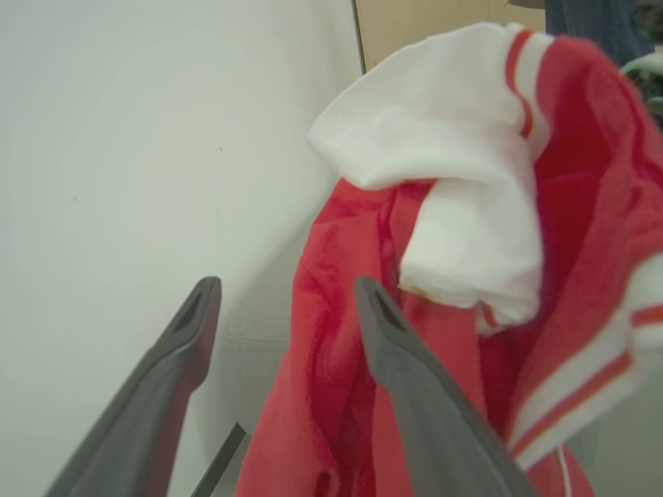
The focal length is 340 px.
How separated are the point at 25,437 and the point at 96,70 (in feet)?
1.449

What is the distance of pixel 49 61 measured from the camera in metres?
0.328

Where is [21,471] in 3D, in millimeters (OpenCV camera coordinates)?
(-334, 244, 316)

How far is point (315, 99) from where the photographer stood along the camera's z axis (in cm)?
102.9

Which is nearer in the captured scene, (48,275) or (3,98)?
(3,98)

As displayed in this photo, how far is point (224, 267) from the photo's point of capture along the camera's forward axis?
2.118 feet

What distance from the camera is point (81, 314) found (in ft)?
1.260

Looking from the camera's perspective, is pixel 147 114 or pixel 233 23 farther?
pixel 233 23

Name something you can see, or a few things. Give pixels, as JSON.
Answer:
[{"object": "jersey", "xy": [474, 277]}]

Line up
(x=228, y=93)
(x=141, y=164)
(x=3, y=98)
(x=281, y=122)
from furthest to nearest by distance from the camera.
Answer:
(x=281, y=122) → (x=228, y=93) → (x=141, y=164) → (x=3, y=98)

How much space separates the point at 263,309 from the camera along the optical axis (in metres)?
0.552

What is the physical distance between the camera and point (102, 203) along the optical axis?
405mm

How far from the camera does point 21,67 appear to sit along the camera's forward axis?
302 millimetres

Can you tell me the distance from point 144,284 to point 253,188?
336 mm

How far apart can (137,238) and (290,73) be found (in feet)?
2.107

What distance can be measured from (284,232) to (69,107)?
1.846ft

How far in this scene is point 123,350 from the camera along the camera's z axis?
441mm

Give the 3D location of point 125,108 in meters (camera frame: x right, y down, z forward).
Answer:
(-0.283, -0.193, 0.426)
